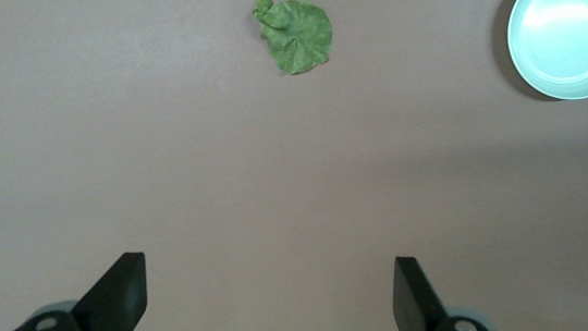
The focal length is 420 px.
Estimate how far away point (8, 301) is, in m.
0.700
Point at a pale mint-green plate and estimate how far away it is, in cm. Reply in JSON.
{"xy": [575, 26], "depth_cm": 62.0}
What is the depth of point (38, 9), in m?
0.638
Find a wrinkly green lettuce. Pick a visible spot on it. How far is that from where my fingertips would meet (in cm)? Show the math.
Where the fingertips would meet: at (270, 277), depth: about 16.4 cm
Wrinkly green lettuce: at (296, 35), depth: about 62.0 cm
Ahead = object depth - fingertip depth = 62.0 - 16.4 = 45.6 cm
Right of the fingertips: about 0.9 cm
Down from the fingertips: about -18.3 cm
Distance = sqrt(ahead^2 + right^2 + down^2) = sqrt(45.6^2 + 0.9^2 + (-18.3)^2) = 49.1 cm
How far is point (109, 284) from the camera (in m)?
0.126
